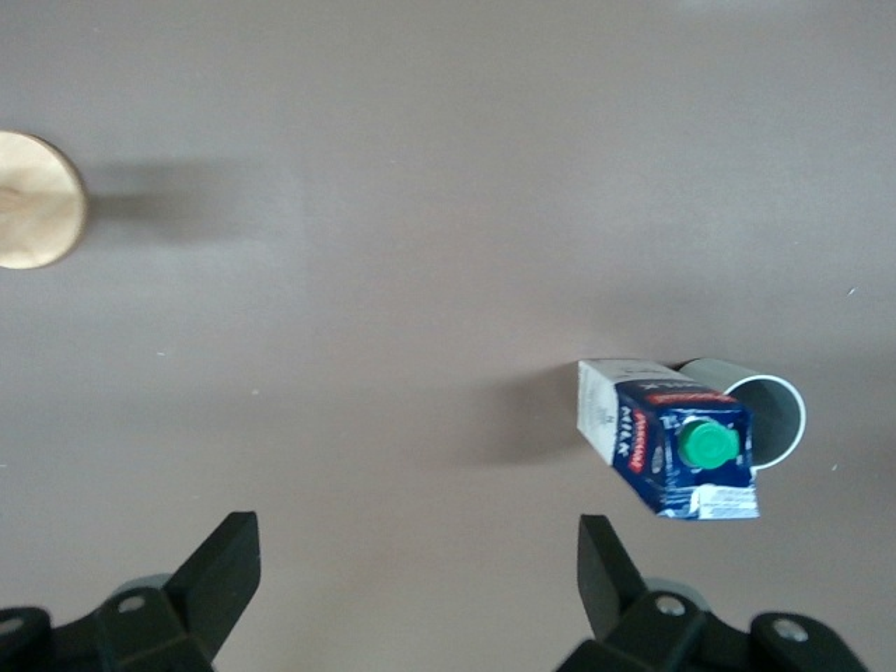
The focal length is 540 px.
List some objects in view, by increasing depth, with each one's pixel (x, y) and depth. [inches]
1. blue milk carton: [682, 444], 13.9 in
2. round wooden disc: [42, 196], 19.8 in

